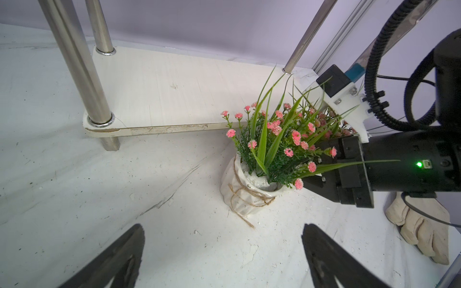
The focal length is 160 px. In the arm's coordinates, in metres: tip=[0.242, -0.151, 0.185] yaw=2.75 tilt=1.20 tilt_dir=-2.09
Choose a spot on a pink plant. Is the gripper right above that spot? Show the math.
Pink plant: pixel (288, 152)
Going straight down, the gripper lands at: (187, 265)
Offset right in the image ~ 0.072 m
Offset up in the image ~ 0.080 m
Image right, in the arm's axes = (cos(yaw), sin(yaw)) = (cos(2.75), sin(2.75)) = (-0.924, 0.382)
Image up, in the arm's axes = (-sin(yaw), cos(yaw)) = (-0.382, -0.924)
Move = offset right * image right + offset up * image up = 0.072 * (-0.924, 0.382) + 0.080 * (-0.382, -0.924) = (-0.097, -0.046) m
New position = tip + move = (0.242, -0.151) + (-0.097, -0.046) = (0.145, -0.197) m
Length of the move = sqrt((-0.097)**2 + (-0.046)**2) = 0.107 m
Lined up (within 0.02 m)? 0.107 >= 0.02, so no
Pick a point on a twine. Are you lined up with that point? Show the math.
Twine: pixel (255, 193)
Going straight down, the gripper lands at: (187, 265)
Offset right in the image ~ 0.070 m
Offset up in the image ~ 0.071 m
Image right, in the arm's axes = (cos(yaw), sin(yaw)) = (cos(2.75), sin(2.75)) = (-0.924, 0.382)
Image up, in the arm's axes = (-sin(yaw), cos(yaw)) = (-0.382, -0.924)
Move = offset right * image right + offset up * image up = 0.070 * (-0.924, 0.382) + 0.071 * (-0.382, -0.924) = (-0.092, -0.039) m
New position = tip + move = (0.242, -0.151) + (-0.092, -0.039) = (0.150, -0.190) m
Length of the move = sqrt((-0.092)**2 + (-0.039)**2) = 0.100 m
Lined up (within 0.02 m)? 0.100 >= 0.02, so no
